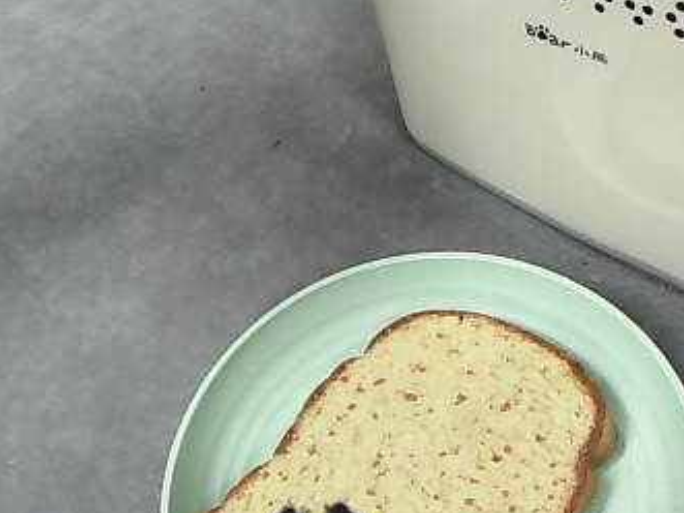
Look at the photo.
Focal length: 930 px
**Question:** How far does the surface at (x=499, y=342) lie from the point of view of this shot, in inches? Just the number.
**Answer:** 15

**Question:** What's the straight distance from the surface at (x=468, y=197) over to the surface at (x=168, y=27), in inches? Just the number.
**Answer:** 10

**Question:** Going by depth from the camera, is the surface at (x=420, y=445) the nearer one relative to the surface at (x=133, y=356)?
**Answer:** Yes.

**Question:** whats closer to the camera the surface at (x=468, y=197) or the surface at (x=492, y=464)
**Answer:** surface at (x=492, y=464)

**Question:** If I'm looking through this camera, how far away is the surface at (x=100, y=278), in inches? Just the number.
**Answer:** 19

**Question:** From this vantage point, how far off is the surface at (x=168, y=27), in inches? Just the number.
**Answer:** 23

